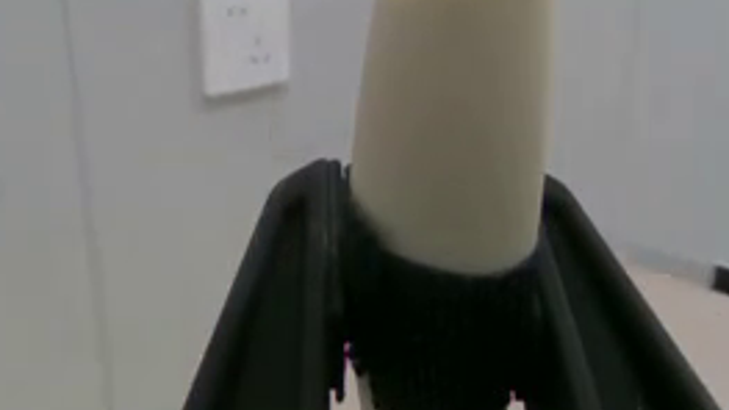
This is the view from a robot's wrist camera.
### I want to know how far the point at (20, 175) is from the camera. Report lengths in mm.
The point at (20, 175) sits about 611 millimeters away.

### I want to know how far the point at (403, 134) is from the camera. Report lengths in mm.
The point at (403, 134) sits about 90 millimeters away.

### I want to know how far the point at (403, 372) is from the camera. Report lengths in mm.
The point at (403, 372) sits about 99 millimeters away.

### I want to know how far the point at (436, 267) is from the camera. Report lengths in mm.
The point at (436, 267) sits about 94 millimeters away.

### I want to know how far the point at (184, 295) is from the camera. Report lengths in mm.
The point at (184, 295) sits about 739 millimeters away.

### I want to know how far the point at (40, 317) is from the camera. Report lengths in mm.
The point at (40, 317) sits about 641 millimeters away.

